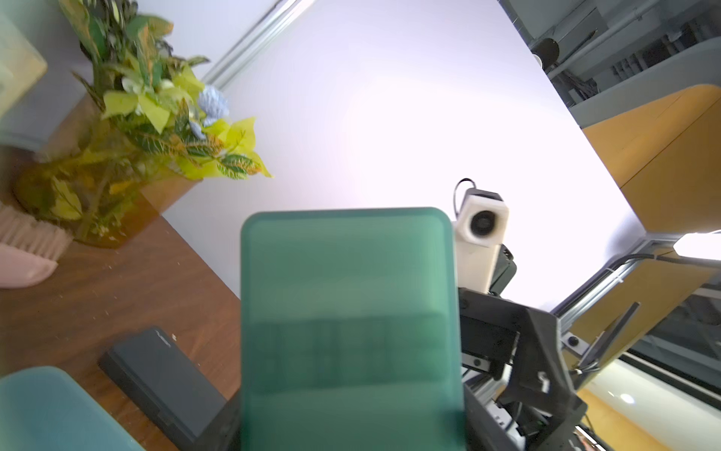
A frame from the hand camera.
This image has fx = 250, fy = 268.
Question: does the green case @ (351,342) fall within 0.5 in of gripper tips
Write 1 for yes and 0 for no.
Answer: 0

